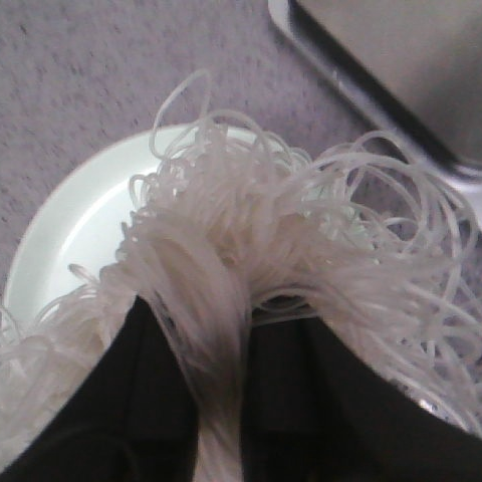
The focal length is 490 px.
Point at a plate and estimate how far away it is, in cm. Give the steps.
Position in the image: (75, 228)
Edges: (20, 320), (146, 131)
Apparent size = sqrt((146 - 20)**2 + (320 - 131)**2) = 227 px
Actual size ~ 11.4 cm
Distance = focal length * actual size / apparent size = 490 * 11.4 / 227 = 24.6 cm
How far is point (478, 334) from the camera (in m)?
0.223
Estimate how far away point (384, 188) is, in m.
0.247
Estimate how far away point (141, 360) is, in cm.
8.6
